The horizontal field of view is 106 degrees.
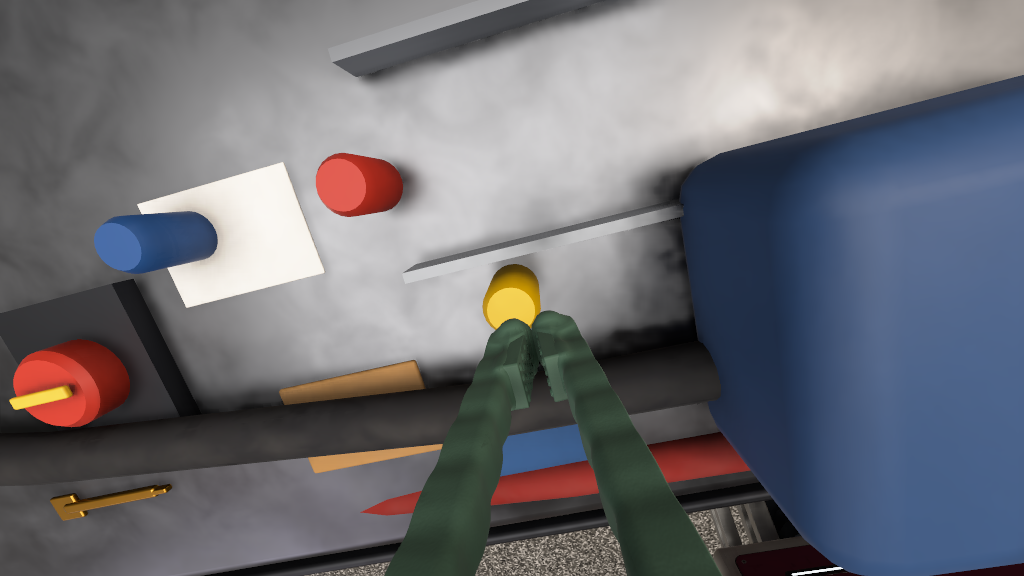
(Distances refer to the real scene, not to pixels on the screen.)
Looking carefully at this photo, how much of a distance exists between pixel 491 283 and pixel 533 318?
4.2 cm

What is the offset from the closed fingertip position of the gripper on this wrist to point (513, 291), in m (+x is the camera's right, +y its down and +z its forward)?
(-0.009, -0.022, 0.082)

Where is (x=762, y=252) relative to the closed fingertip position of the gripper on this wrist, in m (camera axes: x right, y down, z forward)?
(0.104, -0.041, 0.005)

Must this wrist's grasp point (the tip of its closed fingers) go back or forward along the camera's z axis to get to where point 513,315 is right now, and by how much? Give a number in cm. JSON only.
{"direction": "forward", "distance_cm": 8.7}

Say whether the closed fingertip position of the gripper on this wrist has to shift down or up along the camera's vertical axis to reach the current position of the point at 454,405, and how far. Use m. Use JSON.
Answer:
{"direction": "down", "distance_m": 0.065}

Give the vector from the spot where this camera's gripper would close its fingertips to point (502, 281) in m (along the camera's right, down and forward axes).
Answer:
(-0.017, -0.029, 0.088)

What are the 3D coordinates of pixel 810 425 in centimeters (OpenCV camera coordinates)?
(13.6, 6.3, 17.7)

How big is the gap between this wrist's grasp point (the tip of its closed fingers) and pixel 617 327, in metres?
0.17

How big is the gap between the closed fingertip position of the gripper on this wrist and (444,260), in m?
0.14

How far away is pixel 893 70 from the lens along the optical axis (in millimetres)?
264

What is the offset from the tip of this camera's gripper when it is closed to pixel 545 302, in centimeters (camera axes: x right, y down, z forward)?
(1.7, -1.3, 14.6)

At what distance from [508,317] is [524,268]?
0.06 metres

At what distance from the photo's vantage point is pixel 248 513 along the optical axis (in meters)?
0.39

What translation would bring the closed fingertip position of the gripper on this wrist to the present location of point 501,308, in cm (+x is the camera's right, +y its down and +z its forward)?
(-1.7, -1.1, 8.6)

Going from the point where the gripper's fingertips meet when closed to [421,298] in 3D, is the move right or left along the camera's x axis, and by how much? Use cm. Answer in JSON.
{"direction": "left", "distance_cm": 8.5}

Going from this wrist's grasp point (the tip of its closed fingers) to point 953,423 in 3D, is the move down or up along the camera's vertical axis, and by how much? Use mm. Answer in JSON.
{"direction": "down", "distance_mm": 30}

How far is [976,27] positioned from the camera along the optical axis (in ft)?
0.84

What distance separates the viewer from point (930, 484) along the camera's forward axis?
16.3cm

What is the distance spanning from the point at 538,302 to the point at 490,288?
3.4cm

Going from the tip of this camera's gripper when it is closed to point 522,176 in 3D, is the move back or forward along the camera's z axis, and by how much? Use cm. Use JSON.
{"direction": "forward", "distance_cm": 12.1}
